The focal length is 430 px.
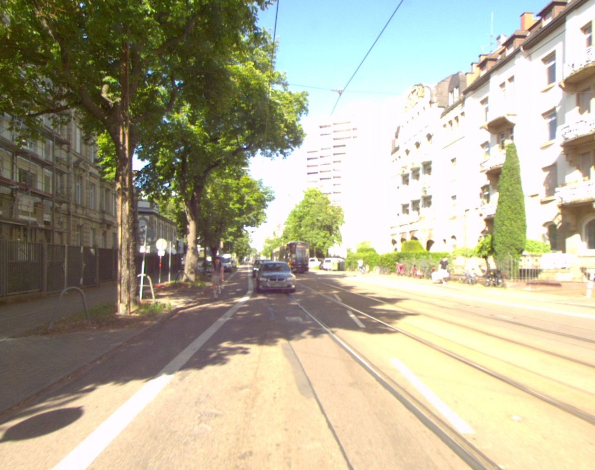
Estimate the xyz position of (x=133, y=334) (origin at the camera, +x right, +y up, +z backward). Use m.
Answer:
(-3.75, -2.26, -9.35)

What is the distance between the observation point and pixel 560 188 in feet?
88.4

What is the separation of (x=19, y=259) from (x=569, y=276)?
89.0 feet

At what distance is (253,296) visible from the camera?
58.7ft

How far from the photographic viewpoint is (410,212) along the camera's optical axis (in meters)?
51.0

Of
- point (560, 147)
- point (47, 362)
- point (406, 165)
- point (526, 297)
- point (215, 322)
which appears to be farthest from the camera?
point (406, 165)

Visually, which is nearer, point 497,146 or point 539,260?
point 539,260

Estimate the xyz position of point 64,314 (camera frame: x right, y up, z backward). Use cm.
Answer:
(-660, -225, -1161)

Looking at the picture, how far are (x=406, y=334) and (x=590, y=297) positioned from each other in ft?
38.7

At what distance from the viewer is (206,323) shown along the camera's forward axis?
1093 cm

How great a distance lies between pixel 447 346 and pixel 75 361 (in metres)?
6.59

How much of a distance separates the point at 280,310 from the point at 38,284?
8.78 meters

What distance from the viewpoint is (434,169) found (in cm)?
4342

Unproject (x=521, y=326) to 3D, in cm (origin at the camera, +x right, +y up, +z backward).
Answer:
(534, -223, -1043)

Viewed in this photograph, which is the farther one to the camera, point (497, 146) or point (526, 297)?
point (497, 146)

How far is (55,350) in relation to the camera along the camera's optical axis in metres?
7.56

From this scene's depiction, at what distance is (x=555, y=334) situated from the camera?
9.41 metres

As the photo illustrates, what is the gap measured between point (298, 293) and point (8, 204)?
16.8 m

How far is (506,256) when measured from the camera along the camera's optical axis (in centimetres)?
2273

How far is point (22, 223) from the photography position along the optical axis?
874 inches

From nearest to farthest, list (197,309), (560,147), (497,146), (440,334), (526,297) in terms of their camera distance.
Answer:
1. (440,334)
2. (197,309)
3. (526,297)
4. (560,147)
5. (497,146)

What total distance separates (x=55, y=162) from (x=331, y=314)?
2485 centimetres

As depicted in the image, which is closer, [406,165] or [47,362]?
[47,362]
